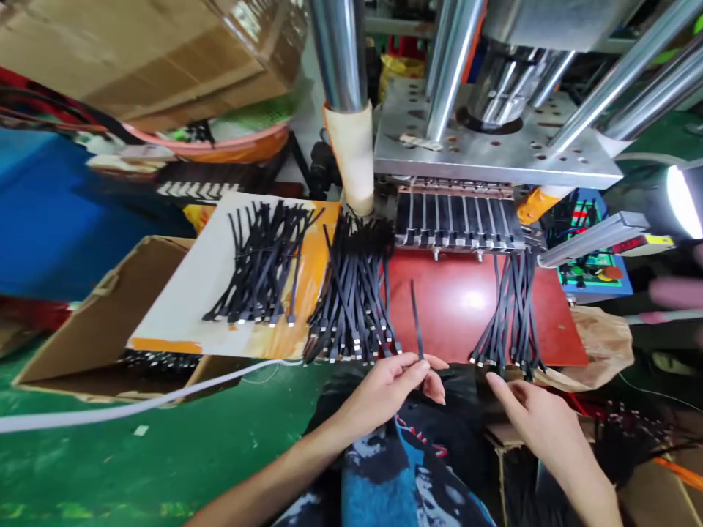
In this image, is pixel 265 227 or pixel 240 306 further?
pixel 265 227

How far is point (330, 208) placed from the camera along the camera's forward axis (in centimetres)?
49.8

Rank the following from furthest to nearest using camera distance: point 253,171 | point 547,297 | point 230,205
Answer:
1. point 253,171
2. point 230,205
3. point 547,297

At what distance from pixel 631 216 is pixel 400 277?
341 mm

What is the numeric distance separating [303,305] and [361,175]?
29.7cm

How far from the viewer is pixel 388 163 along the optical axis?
0.785 ft

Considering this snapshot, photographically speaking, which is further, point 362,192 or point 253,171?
point 253,171

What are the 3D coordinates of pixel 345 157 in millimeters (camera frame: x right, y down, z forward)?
(-7, -205, 342)

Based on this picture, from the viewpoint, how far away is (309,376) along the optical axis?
1.115m

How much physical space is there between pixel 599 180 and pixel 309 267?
43.3 centimetres

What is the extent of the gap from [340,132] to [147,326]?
18.47 inches

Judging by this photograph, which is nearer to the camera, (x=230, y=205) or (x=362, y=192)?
(x=362, y=192)

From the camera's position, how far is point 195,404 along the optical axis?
111.8cm

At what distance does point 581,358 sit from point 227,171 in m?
0.870

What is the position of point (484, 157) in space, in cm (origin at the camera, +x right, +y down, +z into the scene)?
(17.2, -18.3, 26.9)

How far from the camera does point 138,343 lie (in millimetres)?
405

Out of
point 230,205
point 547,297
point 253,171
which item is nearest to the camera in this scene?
point 547,297

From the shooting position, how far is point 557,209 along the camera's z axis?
0.492m

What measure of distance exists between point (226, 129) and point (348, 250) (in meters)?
0.468

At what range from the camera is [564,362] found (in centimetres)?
30.4

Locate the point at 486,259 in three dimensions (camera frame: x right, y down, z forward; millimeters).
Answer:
(265, -10, 410)

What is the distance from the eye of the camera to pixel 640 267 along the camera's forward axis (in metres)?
0.858

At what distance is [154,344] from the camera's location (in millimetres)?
406
